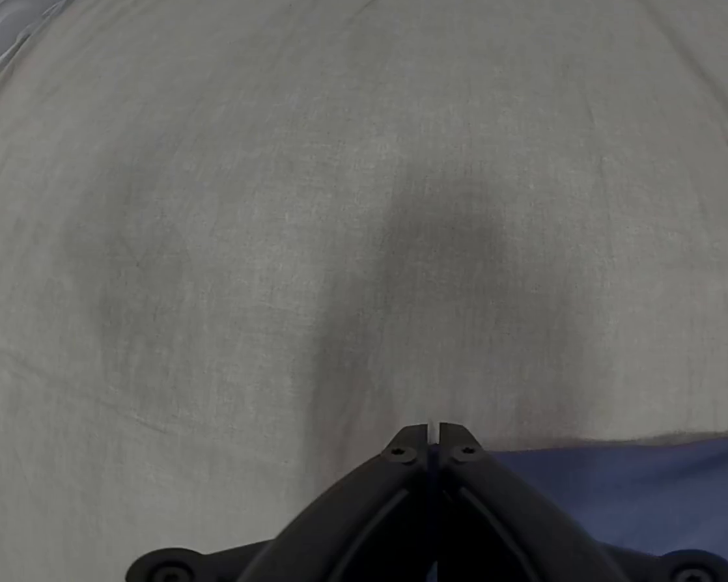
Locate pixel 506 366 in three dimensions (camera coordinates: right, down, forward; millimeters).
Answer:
(51, 28, 125)

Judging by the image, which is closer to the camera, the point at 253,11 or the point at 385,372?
the point at 385,372

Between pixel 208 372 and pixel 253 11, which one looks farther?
pixel 253 11

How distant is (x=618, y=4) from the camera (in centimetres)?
22.3

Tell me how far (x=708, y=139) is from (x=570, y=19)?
14.9 centimetres

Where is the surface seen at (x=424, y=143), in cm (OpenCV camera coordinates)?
(2.8, -7.1, 16.7)

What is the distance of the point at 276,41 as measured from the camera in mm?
221

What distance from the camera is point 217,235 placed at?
0.162 metres

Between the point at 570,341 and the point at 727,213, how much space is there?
5.25 inches

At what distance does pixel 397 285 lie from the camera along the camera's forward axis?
0.466 ft

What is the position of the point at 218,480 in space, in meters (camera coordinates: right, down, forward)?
(-0.057, 0.071, 0.123)

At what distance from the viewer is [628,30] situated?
20.2cm

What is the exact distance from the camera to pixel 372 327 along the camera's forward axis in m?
0.137

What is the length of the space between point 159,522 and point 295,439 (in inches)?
2.88

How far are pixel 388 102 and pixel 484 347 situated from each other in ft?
0.447

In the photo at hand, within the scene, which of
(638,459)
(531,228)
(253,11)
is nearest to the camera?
(638,459)

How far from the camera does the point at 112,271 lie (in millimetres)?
164

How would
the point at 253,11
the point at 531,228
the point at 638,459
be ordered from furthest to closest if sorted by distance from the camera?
1. the point at 253,11
2. the point at 531,228
3. the point at 638,459

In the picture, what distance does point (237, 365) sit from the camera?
138 millimetres

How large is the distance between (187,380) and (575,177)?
194 mm

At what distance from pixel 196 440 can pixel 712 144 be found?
1.053 feet

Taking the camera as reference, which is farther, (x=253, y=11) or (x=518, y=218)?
(x=253, y=11)

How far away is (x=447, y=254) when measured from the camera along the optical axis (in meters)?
0.144
